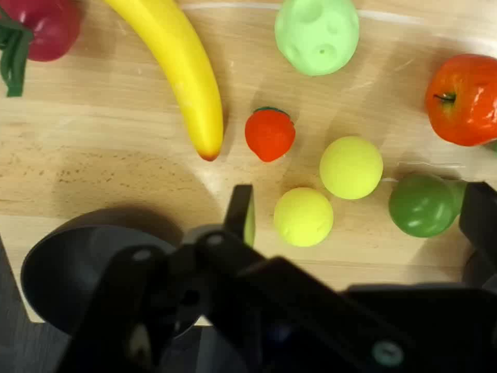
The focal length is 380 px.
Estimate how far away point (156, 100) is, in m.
0.340
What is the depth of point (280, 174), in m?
0.376
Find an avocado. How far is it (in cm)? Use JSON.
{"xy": [423, 206], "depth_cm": 37.0}
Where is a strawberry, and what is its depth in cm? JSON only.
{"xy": [269, 133], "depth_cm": 32.0}
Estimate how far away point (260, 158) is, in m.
0.339
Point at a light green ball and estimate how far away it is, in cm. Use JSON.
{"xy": [316, 37], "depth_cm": 28.1}
